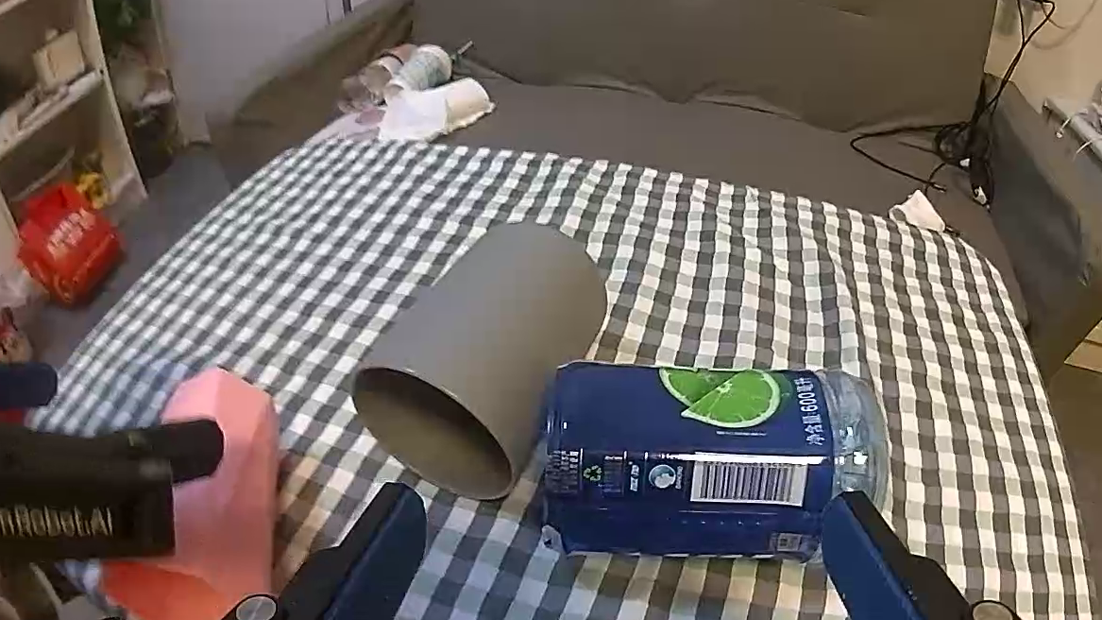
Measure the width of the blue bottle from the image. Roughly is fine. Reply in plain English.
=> Roughly 6 centimeters.
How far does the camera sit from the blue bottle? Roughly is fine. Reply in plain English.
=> Around 17 centimeters.
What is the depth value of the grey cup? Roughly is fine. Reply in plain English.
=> 18 centimeters.
